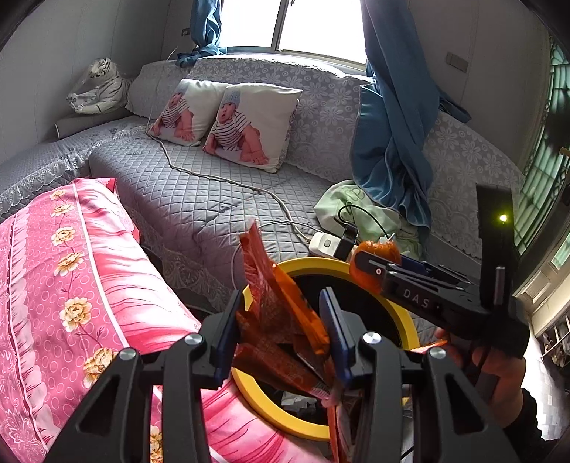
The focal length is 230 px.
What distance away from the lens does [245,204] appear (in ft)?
2.132

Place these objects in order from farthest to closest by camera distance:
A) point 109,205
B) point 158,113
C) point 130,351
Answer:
point 158,113, point 109,205, point 130,351

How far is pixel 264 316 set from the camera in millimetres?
96

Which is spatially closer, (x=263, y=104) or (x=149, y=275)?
(x=149, y=275)

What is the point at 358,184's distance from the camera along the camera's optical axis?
71.0 centimetres

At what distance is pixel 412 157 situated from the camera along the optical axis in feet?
2.141

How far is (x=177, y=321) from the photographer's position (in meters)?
0.257

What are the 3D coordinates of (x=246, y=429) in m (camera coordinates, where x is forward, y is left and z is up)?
(0.147, 0.035, -0.181)

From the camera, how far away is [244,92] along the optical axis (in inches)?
33.20

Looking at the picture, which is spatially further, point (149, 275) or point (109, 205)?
point (109, 205)

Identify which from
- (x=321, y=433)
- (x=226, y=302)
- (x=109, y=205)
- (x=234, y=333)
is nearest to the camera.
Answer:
(x=234, y=333)

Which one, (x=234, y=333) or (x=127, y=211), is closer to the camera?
(x=234, y=333)

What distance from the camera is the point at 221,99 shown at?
93.6 cm

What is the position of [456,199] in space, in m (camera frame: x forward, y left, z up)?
(0.701, -0.673, 0.133)

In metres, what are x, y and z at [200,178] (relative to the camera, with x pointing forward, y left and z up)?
(0.724, 0.287, 0.184)

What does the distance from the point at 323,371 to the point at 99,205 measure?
0.478 m

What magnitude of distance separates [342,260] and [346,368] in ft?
1.432

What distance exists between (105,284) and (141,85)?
76.42 inches

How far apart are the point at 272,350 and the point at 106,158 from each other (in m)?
1.106

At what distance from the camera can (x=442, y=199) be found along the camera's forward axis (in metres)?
0.729

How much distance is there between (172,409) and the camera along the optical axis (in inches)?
1.60

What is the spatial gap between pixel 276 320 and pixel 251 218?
0.512 metres

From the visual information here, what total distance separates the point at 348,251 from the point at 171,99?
121.1 centimetres
